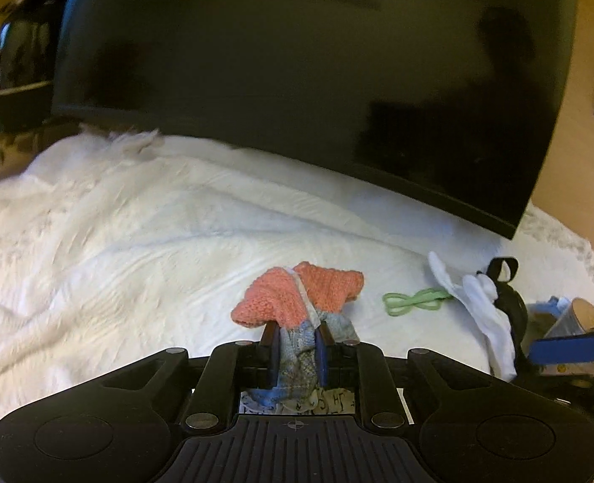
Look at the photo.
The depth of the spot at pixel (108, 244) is 23.8 centimetres.
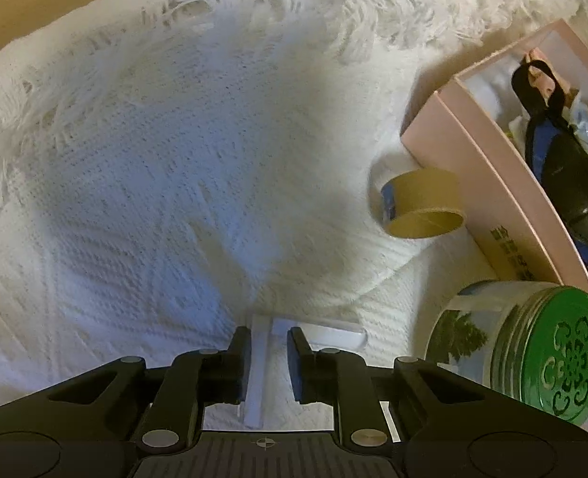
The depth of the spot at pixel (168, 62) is 17.5 centimetres.
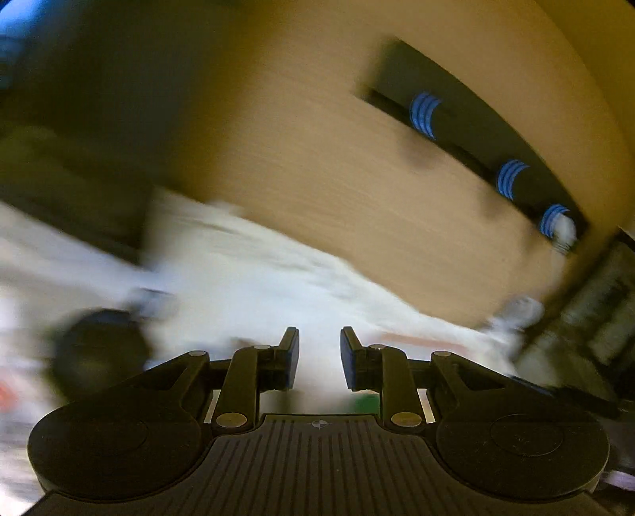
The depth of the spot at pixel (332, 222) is 37.1 centimetres.
